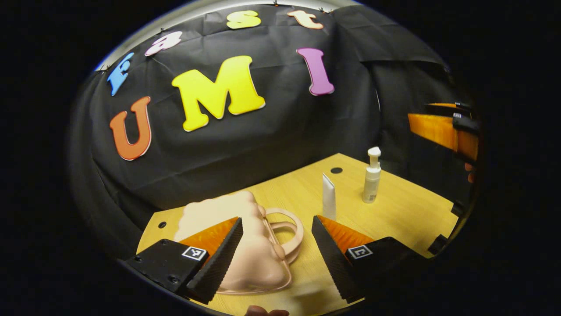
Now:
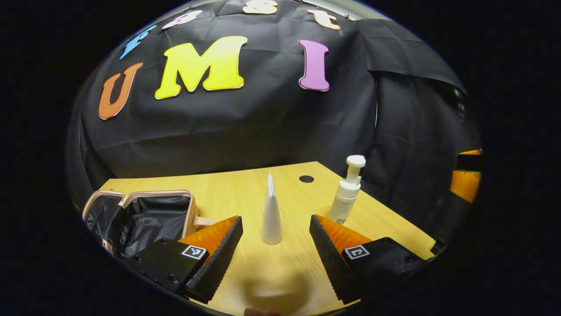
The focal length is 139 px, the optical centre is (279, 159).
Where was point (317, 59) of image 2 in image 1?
[317, 65]
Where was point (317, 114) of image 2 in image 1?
[330, 114]
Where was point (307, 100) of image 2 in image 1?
[319, 104]
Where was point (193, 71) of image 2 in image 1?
[214, 99]
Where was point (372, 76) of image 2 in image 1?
[365, 66]
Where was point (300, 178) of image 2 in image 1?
[331, 170]
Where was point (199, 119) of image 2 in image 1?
[237, 140]
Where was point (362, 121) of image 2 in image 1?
[367, 110]
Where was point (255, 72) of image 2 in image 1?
[271, 89]
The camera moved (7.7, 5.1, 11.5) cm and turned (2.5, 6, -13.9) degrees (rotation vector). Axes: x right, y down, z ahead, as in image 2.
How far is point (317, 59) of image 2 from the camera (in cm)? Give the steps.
Same point in image 1: (317, 65)
Lens distortion: too large to triangulate
Estimated depth ≈ 44.5 cm
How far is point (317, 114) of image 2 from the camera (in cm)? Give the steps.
Same point in image 1: (330, 114)
Lens distortion: too large to triangulate
Estimated depth ≈ 54.9 cm
